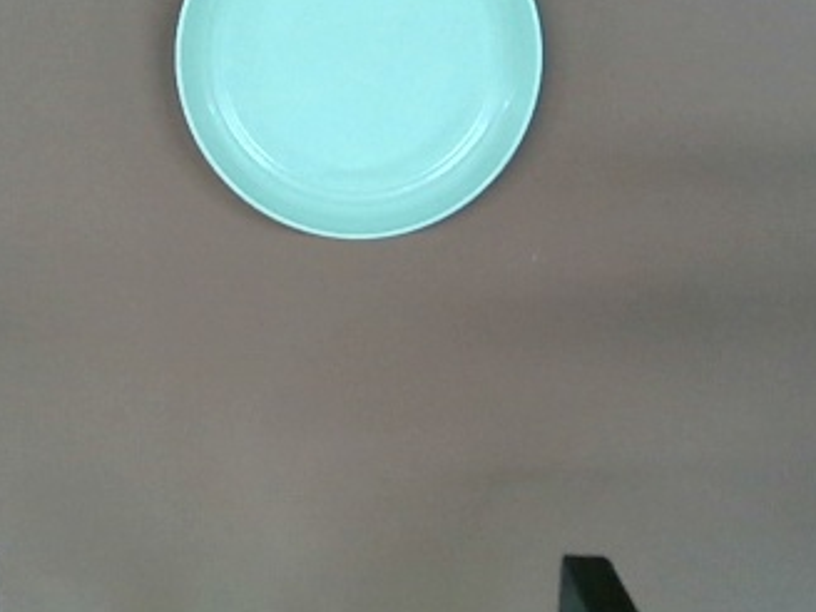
lateral offset of the blue plate located at [357, 26] from the gripper fingers, in inches?

0.7 in right

vertical offset, wrist-cam image, gripper line to the blue plate located at [357, 26]
Give it in inches.

5.0 in up

how far forward must the claw go to be level with the blue plate located at [357, 26]
Give it in inches.

15.3 in

